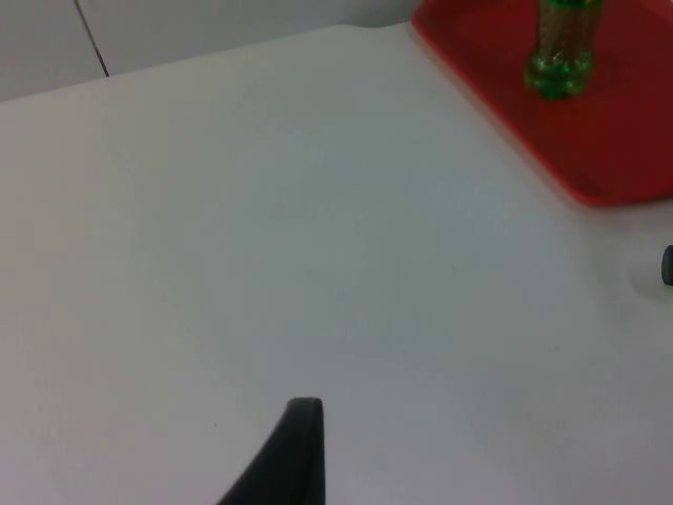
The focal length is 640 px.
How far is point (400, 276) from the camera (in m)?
0.505
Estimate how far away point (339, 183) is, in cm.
58.1
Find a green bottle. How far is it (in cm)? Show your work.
Position in the image: (559, 68)
Endpoints: (536, 43), (592, 52)
Size in the image = sqrt((592 - 536)^2 + (52 - 43)^2) = 57 px
True size: about 5.1 cm
Depth = focal length * true size / size in the image = 640 * 5.1 / 57 = 57.3 cm
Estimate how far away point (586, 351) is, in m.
0.448
